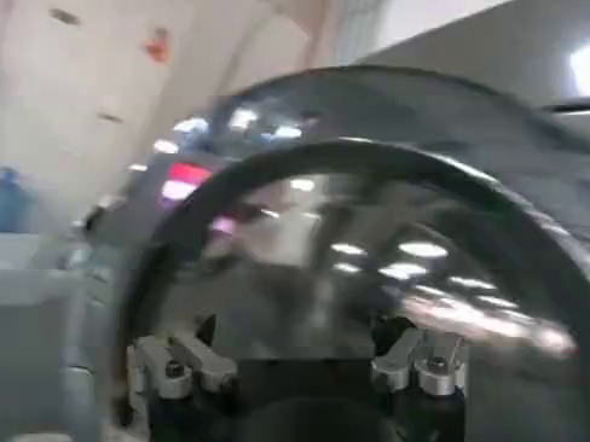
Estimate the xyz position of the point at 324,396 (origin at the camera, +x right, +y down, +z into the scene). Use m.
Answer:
(0.011, 0.068, 0.152)

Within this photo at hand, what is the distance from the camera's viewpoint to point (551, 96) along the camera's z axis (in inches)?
16.82

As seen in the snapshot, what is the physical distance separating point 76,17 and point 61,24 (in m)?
0.13

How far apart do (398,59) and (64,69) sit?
10.043 feet

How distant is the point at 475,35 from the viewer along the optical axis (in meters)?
0.52

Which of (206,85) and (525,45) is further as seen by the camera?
(206,85)

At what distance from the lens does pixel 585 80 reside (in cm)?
40.5

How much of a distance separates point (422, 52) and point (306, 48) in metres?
1.37

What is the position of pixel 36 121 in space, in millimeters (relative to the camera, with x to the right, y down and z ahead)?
(-1936, -746, 2835)

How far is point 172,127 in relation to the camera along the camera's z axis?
5.171ft

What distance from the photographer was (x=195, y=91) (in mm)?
1576

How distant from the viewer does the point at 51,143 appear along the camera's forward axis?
291.1 centimetres

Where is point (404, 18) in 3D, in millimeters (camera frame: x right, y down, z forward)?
(503, -937, 1858)

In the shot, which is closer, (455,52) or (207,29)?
(455,52)

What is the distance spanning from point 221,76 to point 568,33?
4.581ft

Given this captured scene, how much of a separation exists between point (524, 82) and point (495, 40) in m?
0.08

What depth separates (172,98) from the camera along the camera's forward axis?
1526mm

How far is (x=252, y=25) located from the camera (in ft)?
5.26

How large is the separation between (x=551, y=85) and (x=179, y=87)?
136.7 cm

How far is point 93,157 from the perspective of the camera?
3.07 m

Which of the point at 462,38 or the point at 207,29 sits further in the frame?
the point at 207,29
